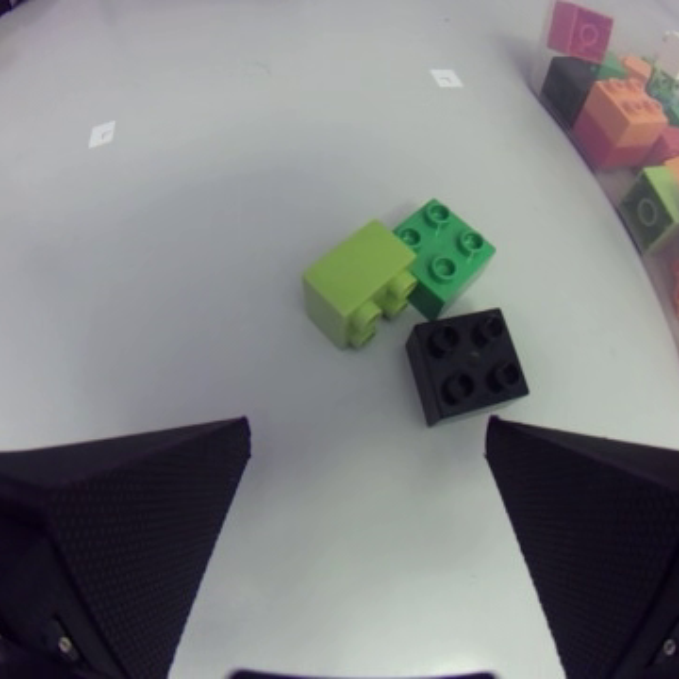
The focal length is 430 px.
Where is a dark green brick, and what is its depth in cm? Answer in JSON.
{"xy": [444, 253], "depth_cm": 14.6}
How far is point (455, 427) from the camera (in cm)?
14.4
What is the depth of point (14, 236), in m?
0.16
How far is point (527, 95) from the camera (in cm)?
22.4
